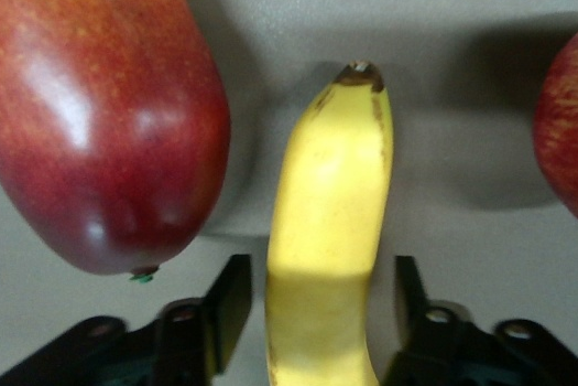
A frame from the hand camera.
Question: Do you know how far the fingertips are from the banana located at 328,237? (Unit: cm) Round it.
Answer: Roughly 5 cm.

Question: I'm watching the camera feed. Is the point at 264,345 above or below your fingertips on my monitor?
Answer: Below.

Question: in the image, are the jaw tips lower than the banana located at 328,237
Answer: Yes.

